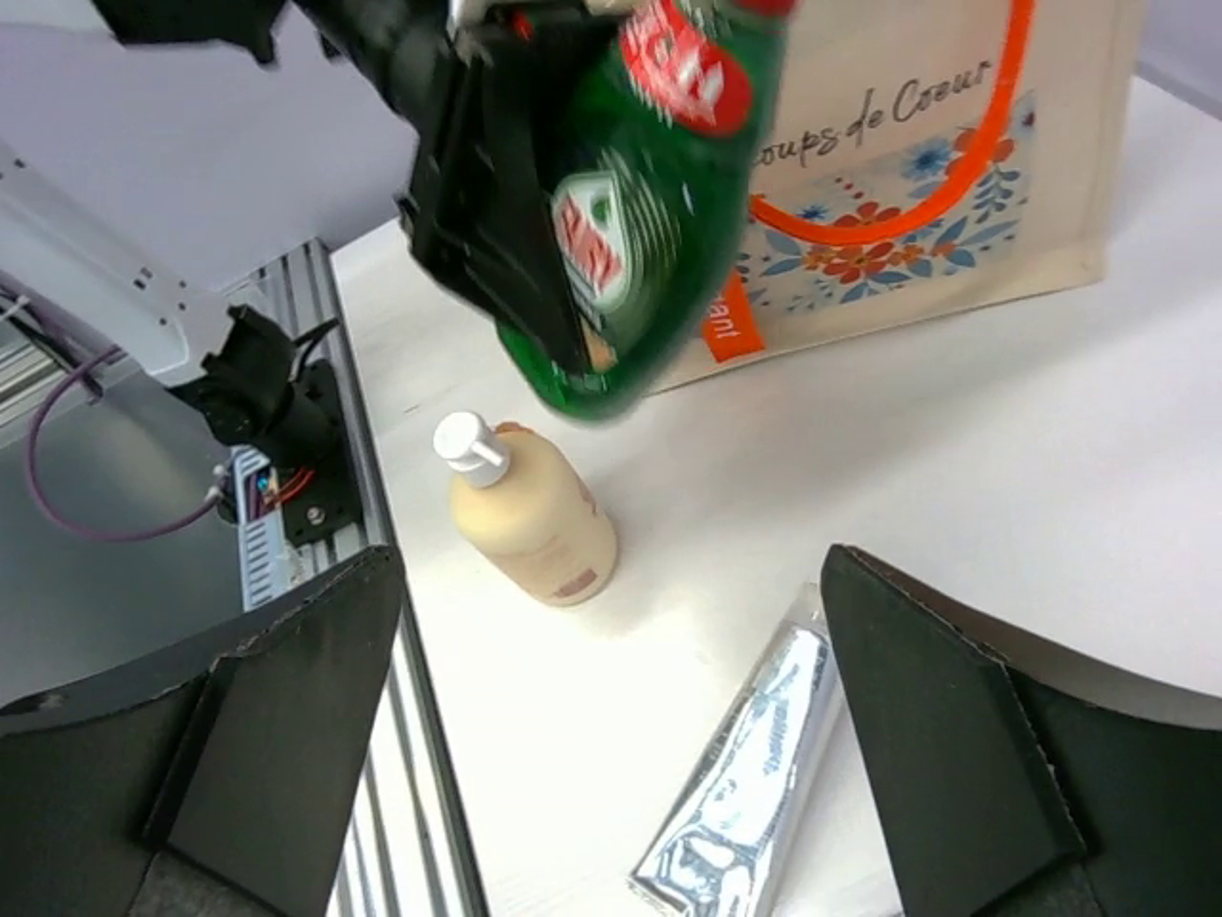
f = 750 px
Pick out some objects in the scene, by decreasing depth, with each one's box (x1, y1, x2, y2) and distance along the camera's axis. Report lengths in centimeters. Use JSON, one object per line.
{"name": "beige tote bag", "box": [659, 0, 1144, 388], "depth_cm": 43.1}
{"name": "beige pump bottle", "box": [433, 413, 619, 606], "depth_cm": 42.1}
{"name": "silver foil package", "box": [630, 585, 844, 917], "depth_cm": 39.5}

